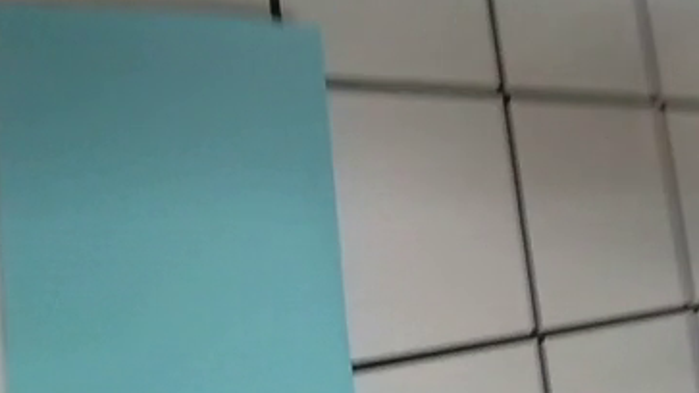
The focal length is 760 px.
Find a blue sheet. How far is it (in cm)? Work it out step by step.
Pixel: (178, 372)
Edges: (6, 357), (343, 325)
Size in the image = √((343 − 6)² + (357 − 325)²) = 339 px
Actual size ≈ 10.3 cm
Distance from the camera = focal length × actual size / size in the image = 760 × 10.3 / 339 = 23.1 cm
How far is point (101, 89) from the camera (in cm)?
22.8
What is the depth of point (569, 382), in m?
0.31
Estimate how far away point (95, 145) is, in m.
0.23
